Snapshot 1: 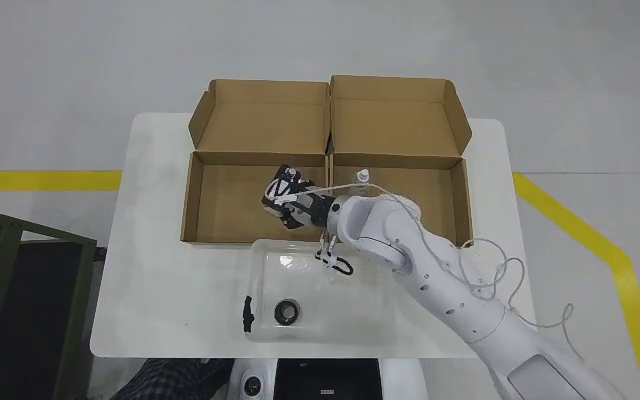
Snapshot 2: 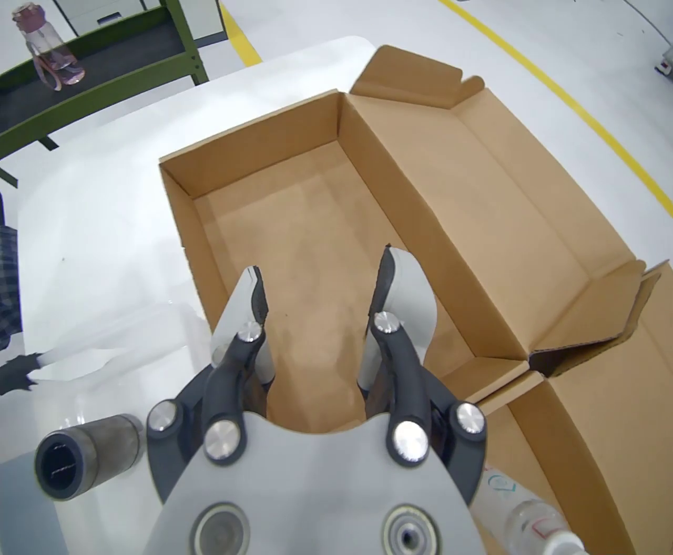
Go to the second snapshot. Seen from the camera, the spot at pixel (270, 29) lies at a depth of 141.7 cm.
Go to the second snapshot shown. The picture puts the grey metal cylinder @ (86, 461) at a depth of 16.9 cm.
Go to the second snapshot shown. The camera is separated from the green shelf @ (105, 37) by 71.9 cm.
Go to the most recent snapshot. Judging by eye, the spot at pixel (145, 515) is 21.4 cm from the camera.
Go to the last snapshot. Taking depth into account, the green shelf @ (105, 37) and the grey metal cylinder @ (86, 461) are 115.9 cm apart.
